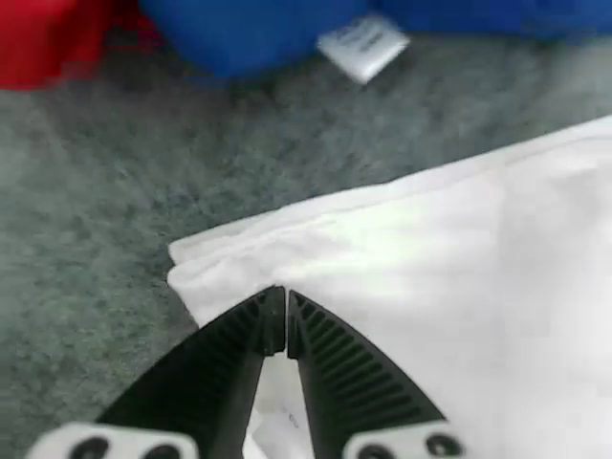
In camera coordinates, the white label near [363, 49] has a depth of 4 inches.
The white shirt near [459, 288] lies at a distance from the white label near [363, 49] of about 3 inches.
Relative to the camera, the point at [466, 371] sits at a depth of 6 inches.
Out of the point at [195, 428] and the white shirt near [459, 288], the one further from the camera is the white shirt near [459, 288].
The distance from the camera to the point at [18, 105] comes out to 5 inches.
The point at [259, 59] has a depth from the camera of 4 inches.
